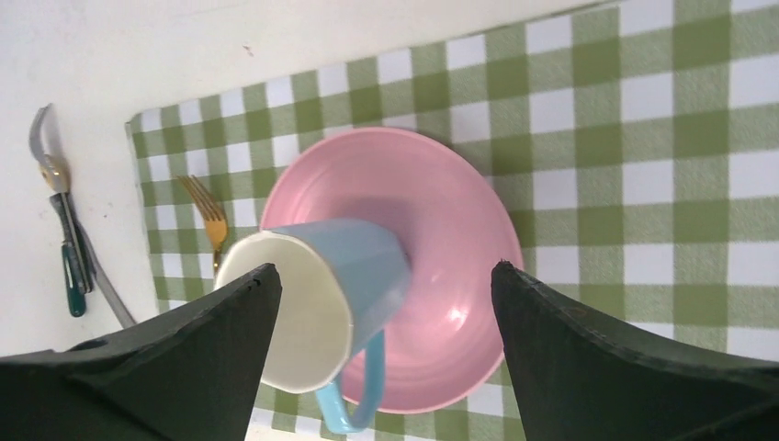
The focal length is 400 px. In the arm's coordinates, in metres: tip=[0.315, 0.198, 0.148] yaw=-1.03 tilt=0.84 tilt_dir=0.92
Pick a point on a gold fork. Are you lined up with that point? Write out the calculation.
Gold fork: at (209, 209)
Going straight down, the gripper lands at: (463, 229)
Offset right in the picture ≈ -0.233 m
Offset up in the picture ≈ 0.008 m
Picture right, in the arm's axes = (cos(yaw), sin(yaw)) = (cos(-1.03), sin(-1.03)) = (0.515, -0.857)
Picture up, in the arm's axes = (-sin(yaw), cos(yaw)) = (0.857, 0.515)
Move = offset right · picture right + offset up · picture up = -0.233 · (0.515, -0.857) + 0.008 · (0.857, 0.515) = (-0.113, 0.204) m
New position = tip + move = (0.315, 0.198) + (-0.113, 0.204) = (0.202, 0.402) m
Distance to move = √((-0.113)² + 0.204²) = 0.233 m
Lined up (within 0.02 m)? 0.233 ≥ 0.02, so no
